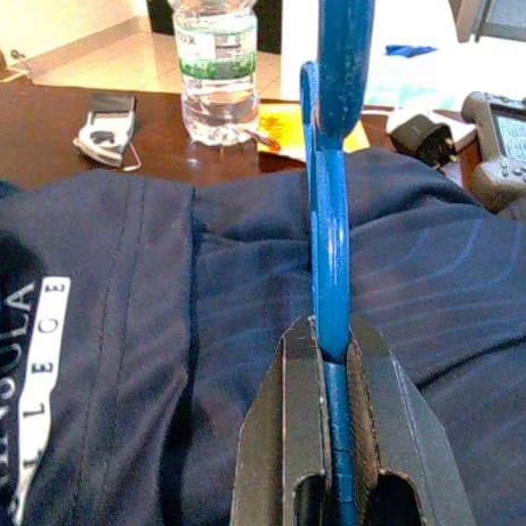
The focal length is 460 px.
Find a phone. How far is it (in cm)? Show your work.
Location: (107, 115)
Endpoints: (86, 116), (132, 136)
Size in pixels = √((132 - 86)² + (136 - 116)²) = 50 px
Physical size ≈ 5.3 cm
Distance = focal length · physical size / size in pixels = 460 · 5.3 / 50 = 48.8 cm
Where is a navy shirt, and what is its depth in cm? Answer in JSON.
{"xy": [494, 332], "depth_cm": 18.9}
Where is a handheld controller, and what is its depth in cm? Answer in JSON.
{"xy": [518, 143], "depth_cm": 44.2}
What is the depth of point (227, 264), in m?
0.20
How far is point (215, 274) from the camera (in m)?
0.20
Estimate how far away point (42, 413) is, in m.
0.16
